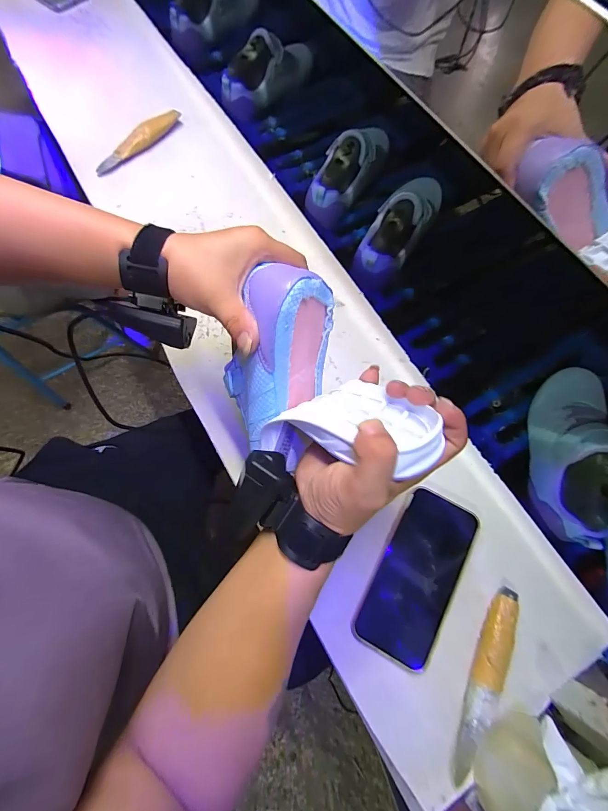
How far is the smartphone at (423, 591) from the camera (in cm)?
35.6
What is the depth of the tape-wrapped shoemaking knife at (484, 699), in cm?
32.3
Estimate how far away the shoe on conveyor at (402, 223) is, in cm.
51.8
